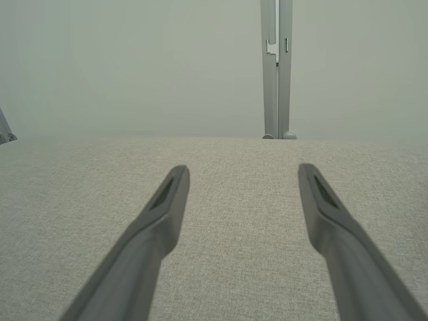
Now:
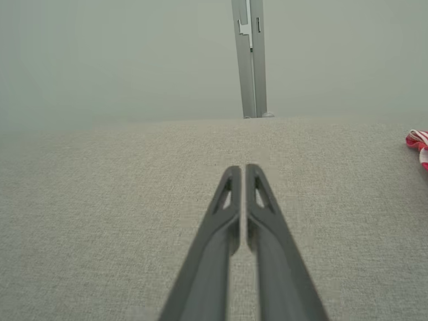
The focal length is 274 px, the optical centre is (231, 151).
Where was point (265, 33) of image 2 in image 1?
[292, 54]
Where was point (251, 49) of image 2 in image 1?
[277, 63]
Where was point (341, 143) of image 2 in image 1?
[371, 174]
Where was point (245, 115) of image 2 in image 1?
[266, 133]
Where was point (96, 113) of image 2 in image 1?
[119, 122]
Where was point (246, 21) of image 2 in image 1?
[274, 41]
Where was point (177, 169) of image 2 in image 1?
[203, 191]
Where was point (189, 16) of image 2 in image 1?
[218, 33]
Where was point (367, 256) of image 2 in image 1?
hidden
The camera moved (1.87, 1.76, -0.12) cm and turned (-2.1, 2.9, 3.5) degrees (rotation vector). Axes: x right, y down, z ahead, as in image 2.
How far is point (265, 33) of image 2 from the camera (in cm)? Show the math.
Match in image 1: (292, 54)
Lens distortion: small
Corrected for the turn = (292, 54) rotated by (2.1, -2.9, -3.5) degrees = (272, 40)
Disparity in x = 272 − 265 = 7 px, too small to triangulate
Estimated depth ≈ 70.7 cm
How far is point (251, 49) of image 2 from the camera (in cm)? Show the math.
Match in image 1: (277, 63)
Lens distortion: small
Corrected for the turn = (277, 63) rotated by (2.1, -2.9, -3.5) degrees = (258, 50)
Disparity in x = 258 − 251 = 7 px, too small to triangulate
Estimated depth ≈ 73.2 cm
